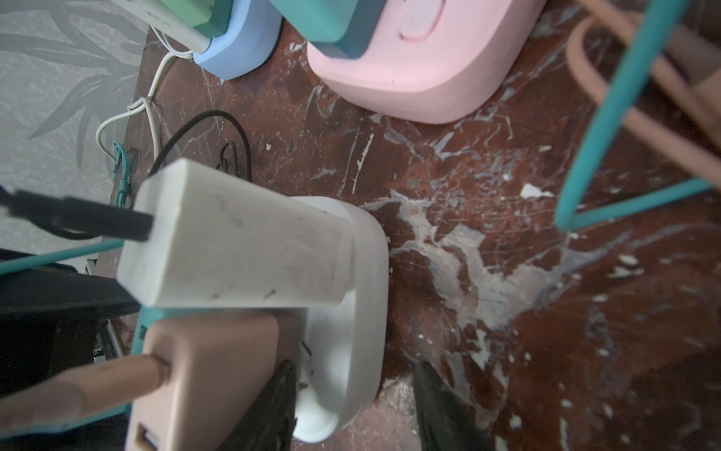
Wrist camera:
[INFO] the spot at pixel x=545, y=262 distance to camera: 8.8cm.
[INFO] closer to camera (the spot at pixel x=515, y=398 vs the spot at pixel x=284, y=185): The spot at pixel x=515, y=398.
[INFO] the spot at pixel x=426, y=248–the spot at pixel x=415, y=259 distance: 0.7cm.
[INFO] camera-nearest of the spot at pixel x=415, y=259 and the spot at pixel x=647, y=190: The spot at pixel x=647, y=190.
[INFO] the spot at pixel x=426, y=248 depth value: 11.4cm.
[INFO] straight-line distance the spot at pixel x=515, y=398 to the spot at pixel x=528, y=426: 0.8cm.
[INFO] Euclidean distance the spot at pixel x=284, y=185 to the spot at pixel x=647, y=190: 17.1cm.
[INFO] estimated depth of the spot at pixel x=528, y=426: 8.6cm.
